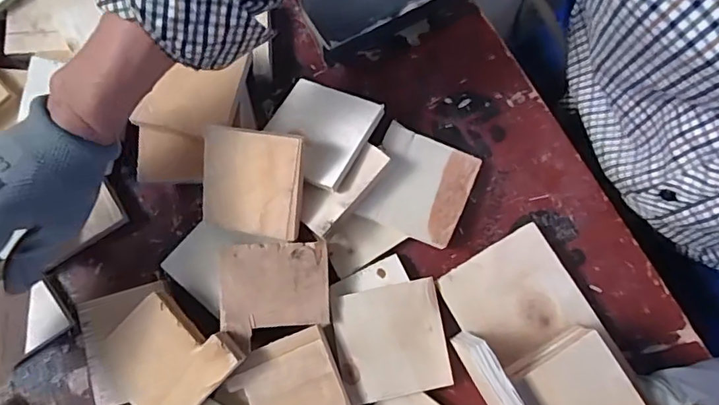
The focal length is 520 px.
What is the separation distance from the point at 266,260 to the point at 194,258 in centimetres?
6.2

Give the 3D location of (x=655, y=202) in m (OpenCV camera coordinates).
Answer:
(0.232, 0.000, 0.408)

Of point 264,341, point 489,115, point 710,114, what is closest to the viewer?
point 710,114

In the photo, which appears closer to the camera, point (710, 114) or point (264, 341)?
point (710, 114)

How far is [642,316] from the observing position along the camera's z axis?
45.3cm

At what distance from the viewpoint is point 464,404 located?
0.443 meters

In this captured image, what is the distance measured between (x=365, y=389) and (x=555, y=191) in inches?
9.63

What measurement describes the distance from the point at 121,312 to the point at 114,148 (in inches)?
5.89

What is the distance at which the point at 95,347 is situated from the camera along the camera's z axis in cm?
44.2

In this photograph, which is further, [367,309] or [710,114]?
[367,309]

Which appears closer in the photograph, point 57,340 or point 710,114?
point 710,114

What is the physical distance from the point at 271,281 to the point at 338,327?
2.69 inches

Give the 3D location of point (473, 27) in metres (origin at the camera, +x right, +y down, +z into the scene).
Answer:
(0.112, -0.172, 0.510)

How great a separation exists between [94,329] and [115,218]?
0.097 m

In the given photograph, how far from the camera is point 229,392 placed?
0.429 metres

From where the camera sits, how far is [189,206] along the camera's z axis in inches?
19.02

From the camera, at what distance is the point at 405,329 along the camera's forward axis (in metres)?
0.436

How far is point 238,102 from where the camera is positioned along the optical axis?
1.526 feet

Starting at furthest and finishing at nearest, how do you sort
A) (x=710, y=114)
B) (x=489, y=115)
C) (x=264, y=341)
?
(x=489, y=115), (x=264, y=341), (x=710, y=114)

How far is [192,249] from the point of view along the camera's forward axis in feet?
1.460

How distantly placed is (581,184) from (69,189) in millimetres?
422

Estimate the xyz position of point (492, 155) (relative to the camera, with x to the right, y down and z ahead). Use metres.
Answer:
(0.124, -0.044, 0.486)

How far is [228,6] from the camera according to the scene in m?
0.333
